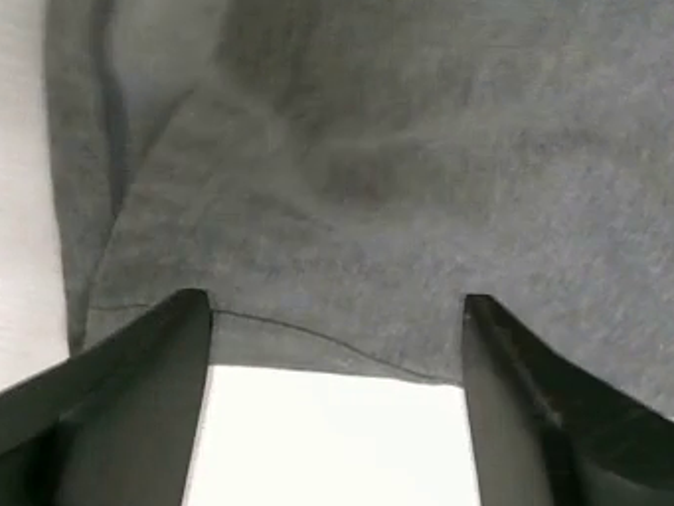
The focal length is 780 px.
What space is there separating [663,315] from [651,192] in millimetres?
58

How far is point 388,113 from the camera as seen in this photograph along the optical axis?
0.204m

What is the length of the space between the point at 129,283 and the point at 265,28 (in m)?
0.094

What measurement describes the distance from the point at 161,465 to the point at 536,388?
0.189 feet

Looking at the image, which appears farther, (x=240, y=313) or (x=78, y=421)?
(x=240, y=313)

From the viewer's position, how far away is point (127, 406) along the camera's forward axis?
0.101 m

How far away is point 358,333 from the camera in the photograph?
0.856 ft

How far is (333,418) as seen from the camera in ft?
0.956

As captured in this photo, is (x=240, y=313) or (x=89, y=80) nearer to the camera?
(x=89, y=80)

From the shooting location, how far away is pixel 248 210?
0.222m

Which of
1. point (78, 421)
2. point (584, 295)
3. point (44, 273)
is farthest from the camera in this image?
point (584, 295)

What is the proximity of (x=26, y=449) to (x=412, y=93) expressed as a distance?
0.482 ft

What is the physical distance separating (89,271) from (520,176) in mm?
130

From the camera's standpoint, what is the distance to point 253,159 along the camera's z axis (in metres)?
0.211

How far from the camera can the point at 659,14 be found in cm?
19.0

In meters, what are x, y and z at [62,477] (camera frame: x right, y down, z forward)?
(-0.028, 0.023, 0.080)

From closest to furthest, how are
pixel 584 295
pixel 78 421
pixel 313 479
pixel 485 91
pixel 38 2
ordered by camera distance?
pixel 78 421 < pixel 38 2 < pixel 485 91 < pixel 584 295 < pixel 313 479

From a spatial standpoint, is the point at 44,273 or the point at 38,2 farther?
the point at 44,273

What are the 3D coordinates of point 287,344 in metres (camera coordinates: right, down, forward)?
(-0.016, 0.031, 0.263)

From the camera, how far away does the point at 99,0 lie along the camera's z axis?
178 mm

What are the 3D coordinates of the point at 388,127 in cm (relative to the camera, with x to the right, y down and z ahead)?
(1.4, -3.4, 20.7)

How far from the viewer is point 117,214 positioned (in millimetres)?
220

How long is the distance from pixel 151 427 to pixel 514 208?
0.482 feet
